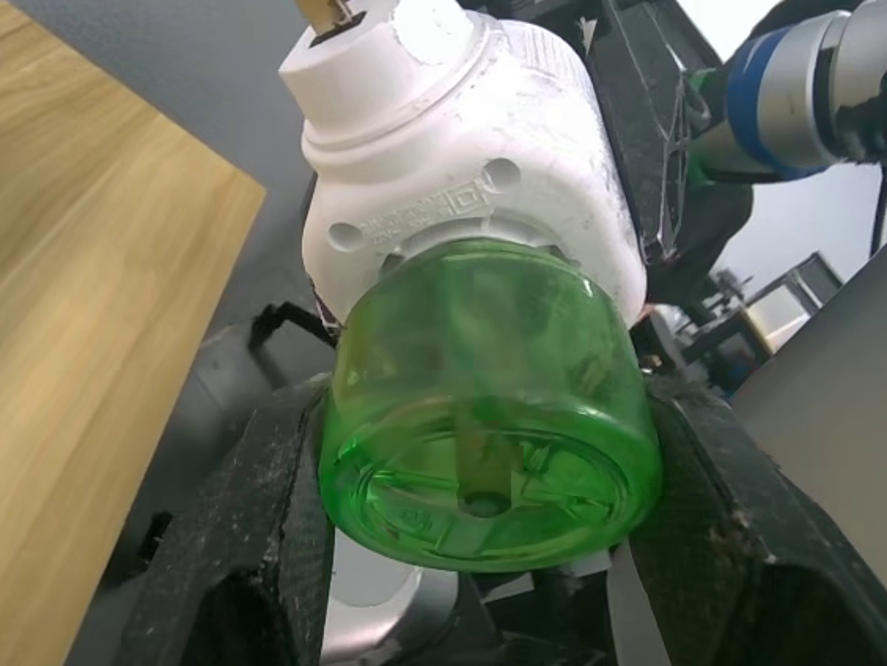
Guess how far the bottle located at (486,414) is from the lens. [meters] 0.07
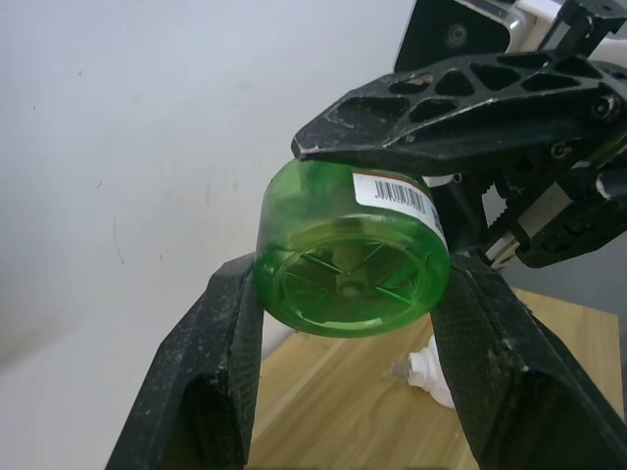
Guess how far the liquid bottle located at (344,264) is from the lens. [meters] 0.08
